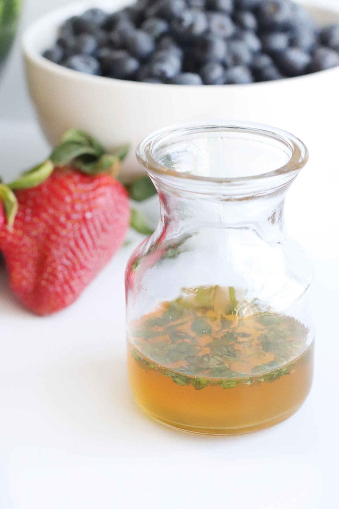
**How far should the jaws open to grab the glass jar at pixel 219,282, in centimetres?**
5 cm

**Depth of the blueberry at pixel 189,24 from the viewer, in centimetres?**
38 cm

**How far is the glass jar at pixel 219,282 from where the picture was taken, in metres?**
0.28 m

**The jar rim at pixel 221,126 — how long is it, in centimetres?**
5 cm

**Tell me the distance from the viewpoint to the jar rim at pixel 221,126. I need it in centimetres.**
29 cm

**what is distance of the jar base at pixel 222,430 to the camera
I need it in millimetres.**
270 mm

